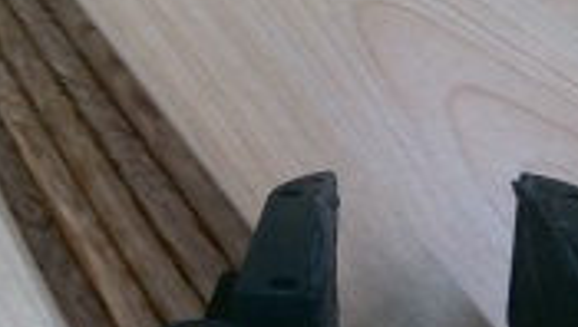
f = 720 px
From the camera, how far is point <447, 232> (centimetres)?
Point <447, 232> sits about 12.2 cm away.

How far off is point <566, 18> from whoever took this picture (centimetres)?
Maybe 14.6 cm.

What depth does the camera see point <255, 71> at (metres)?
It's roughly 0.145 m from the lens.

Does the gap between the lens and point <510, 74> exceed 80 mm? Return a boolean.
True

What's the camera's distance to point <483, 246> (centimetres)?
It's about 11.9 cm away.

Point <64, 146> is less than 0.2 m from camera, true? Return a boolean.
True

